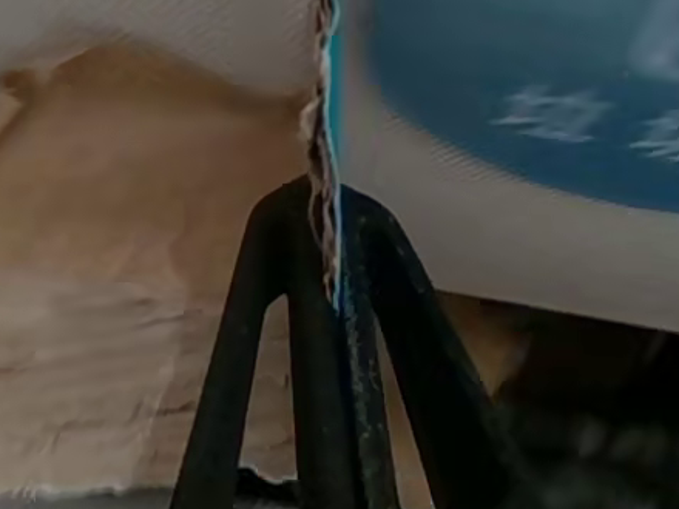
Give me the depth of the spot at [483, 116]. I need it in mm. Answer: About 116 mm.
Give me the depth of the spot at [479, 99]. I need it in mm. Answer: About 114 mm.
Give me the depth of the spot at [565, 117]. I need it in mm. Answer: About 116 mm.
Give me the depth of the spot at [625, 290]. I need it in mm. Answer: About 144 mm.
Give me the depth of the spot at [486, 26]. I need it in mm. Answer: About 105 mm.
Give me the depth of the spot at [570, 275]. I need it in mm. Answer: About 142 mm.
